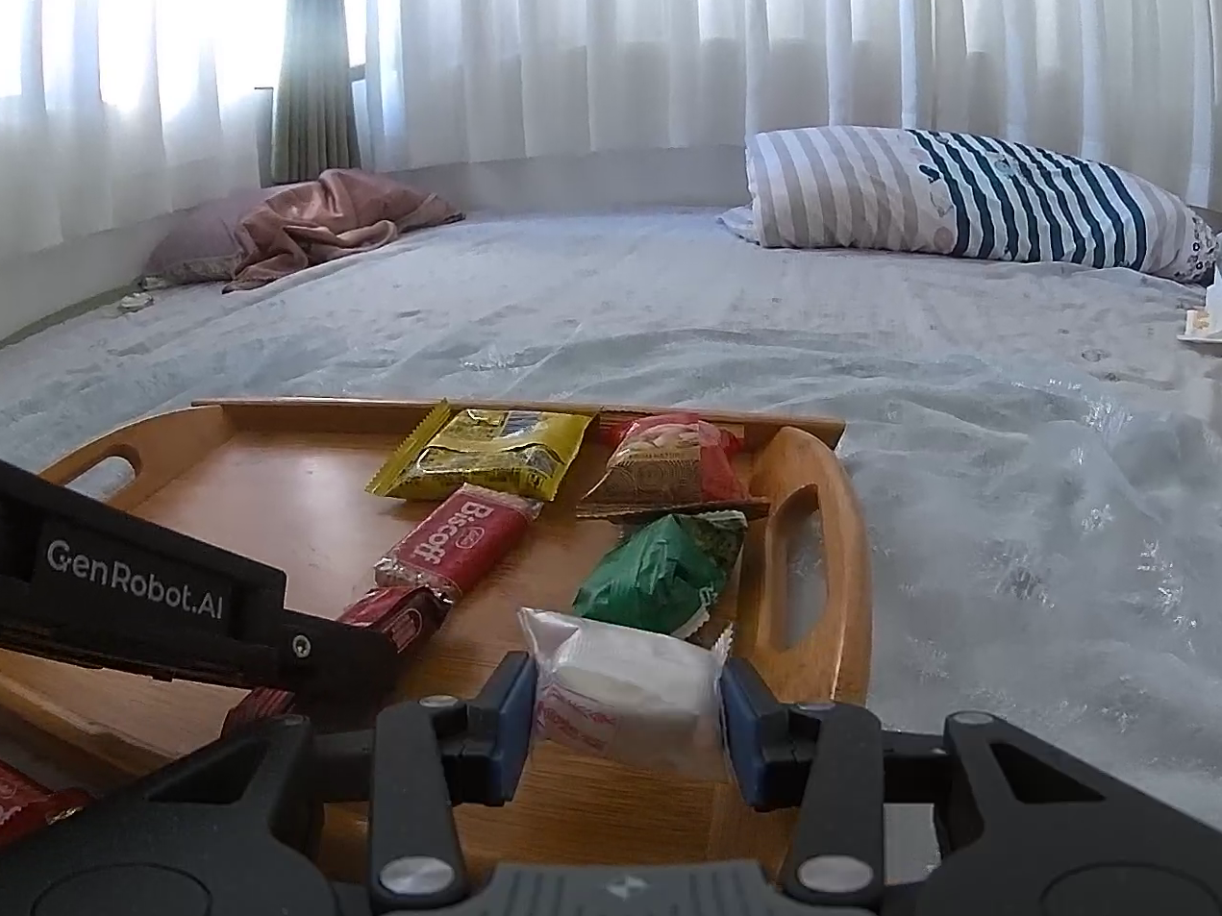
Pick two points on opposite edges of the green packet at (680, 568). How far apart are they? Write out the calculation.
Actual size ≈ 3.9 cm
Endpoints: (607, 553), (728, 578)
Size in pixels = √((728 − 607)² + (578 − 553)²) = 124 px
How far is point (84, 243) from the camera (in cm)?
98.8
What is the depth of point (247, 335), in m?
0.656
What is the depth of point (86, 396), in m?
0.467
